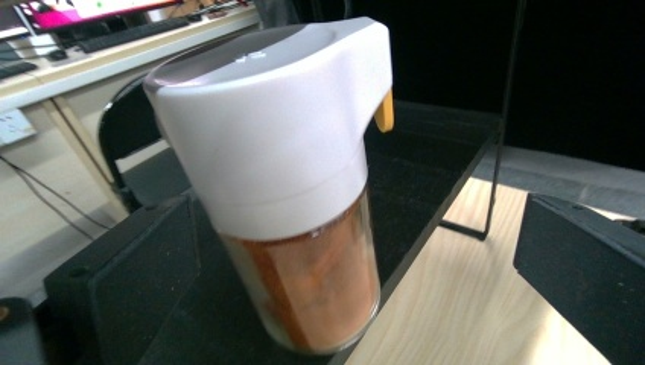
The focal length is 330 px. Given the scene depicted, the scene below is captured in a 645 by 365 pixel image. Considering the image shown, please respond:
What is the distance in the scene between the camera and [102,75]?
1.51 metres

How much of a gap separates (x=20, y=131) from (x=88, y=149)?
25.8 centimetres

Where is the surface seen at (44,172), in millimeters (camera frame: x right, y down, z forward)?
(-1200, -44, 1413)

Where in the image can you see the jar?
(294, 206)

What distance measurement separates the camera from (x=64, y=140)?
1.45 m

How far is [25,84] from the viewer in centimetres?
134.7

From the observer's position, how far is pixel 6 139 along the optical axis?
1.28 meters

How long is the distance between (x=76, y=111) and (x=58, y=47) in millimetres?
613

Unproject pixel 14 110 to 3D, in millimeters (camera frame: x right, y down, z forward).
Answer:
(-1201, -283, 1277)

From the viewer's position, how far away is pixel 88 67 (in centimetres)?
148.6

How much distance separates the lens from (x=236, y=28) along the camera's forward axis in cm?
200.8

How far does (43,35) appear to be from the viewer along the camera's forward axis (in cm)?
172.0

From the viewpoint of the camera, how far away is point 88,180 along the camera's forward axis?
1.56 metres
